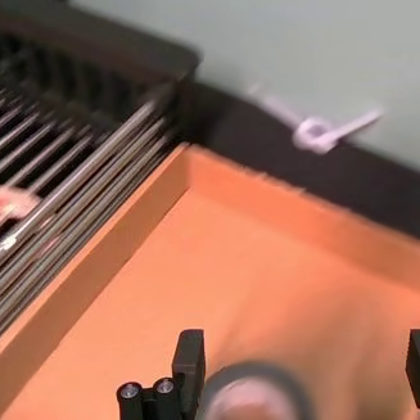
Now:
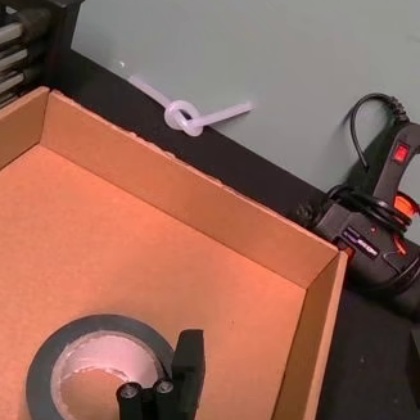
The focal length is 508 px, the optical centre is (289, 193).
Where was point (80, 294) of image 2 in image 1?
[231, 333]
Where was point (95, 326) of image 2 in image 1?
[243, 373]
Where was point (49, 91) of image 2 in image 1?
[187, 148]
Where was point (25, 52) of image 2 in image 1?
[162, 120]
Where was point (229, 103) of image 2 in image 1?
[356, 114]
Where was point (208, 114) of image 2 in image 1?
[339, 127]
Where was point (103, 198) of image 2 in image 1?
[246, 235]
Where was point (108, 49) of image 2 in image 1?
[239, 79]
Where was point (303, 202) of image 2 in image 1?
out of view
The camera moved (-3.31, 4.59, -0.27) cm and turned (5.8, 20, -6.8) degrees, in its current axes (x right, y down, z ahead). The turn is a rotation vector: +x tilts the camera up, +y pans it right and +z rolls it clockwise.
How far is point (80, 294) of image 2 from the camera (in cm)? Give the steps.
In image 1: (231, 333)
Lens distortion: small
Corrected for the turn = (231, 333) rotated by (-5.8, -20, 6.8) degrees = (7, 390)
Disparity in y = 390 - 294 = 96 px
Pixels from centre = 390 - 193 = 197 px
Depth = (focal length * move down - pixels from centre * move ahead) / disparity = (508 * 4.59 - 197 * (-0.27)) / 96 = (2331.72 - (-53.19)) / 96 = 2384.91 / 96 = 24.8 cm
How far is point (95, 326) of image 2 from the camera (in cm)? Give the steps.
In image 1: (243, 373)
Lens distortion: small
Corrected for the turn = (243, 373) rotated by (-5.8, -20, 6.8) degrees = (15, 438)
Disparity in y = 438 - 326 = 112 px
Pixels from centre = 438 - 193 = 245 px
Depth = (focal length * move down - pixels from centre * move ahead) / disparity = (508 * 4.59 - 245 * (-0.27)) / 112 = (2331.72 - (-66.15)) / 112 = 2397.87 / 112 = 21.4 cm
